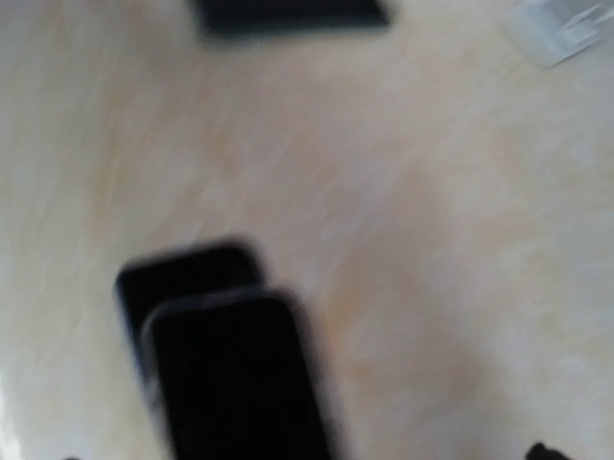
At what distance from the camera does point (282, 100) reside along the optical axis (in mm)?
303

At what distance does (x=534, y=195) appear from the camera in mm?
332

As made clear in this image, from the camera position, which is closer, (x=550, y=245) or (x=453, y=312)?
(x=453, y=312)

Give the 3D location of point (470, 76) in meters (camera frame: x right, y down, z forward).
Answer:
(0.132, -0.121, 0.363)

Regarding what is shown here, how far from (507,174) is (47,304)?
30.1 centimetres

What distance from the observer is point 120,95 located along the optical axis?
0.273 metres

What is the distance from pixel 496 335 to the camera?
27.8cm

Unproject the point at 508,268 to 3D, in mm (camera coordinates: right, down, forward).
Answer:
(133, 25, 300)

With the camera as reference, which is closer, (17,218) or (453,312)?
(17,218)

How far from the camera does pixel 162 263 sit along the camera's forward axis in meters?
0.232

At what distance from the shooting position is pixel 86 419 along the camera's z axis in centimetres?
20.3

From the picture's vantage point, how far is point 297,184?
28.1 centimetres

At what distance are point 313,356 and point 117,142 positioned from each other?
0.157 m

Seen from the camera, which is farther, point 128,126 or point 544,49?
point 544,49

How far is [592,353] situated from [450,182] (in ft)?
0.494

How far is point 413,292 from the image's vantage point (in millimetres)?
274

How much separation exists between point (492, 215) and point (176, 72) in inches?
8.82

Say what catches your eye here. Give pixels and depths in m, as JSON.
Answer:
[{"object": "bottom phone", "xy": [181, 274], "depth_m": 0.233}, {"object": "top phone", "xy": [235, 382], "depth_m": 0.220}]
